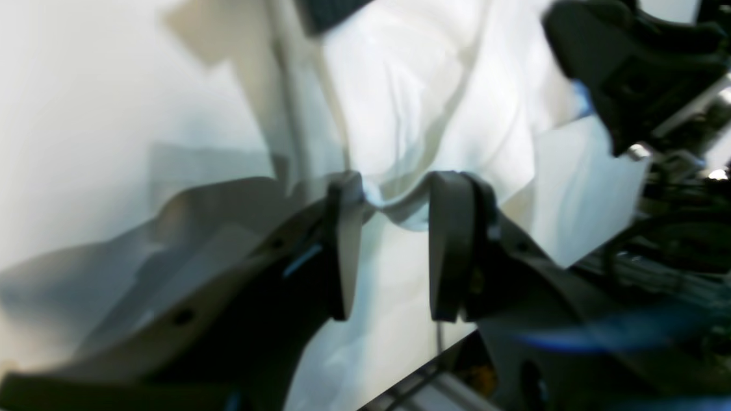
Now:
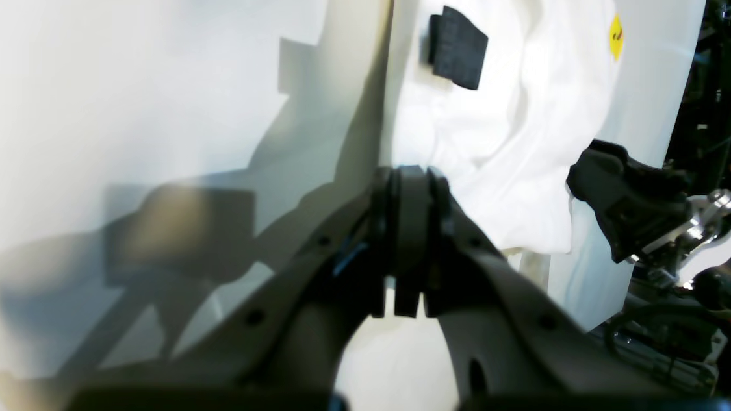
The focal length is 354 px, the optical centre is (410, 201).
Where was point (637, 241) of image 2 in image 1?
[647, 122]
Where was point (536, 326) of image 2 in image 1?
on the gripper
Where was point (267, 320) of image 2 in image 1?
on the gripper
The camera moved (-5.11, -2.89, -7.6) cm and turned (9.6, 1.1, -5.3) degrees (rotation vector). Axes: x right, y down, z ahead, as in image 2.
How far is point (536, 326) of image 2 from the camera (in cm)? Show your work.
Same point in image 1: it moves with the camera, so can't triangulate
Depth by eye ≈ 6.3 cm
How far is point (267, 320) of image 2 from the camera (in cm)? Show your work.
Same point in image 1: it moves with the camera, so can't triangulate
Depth by eye ≈ 6.4 cm
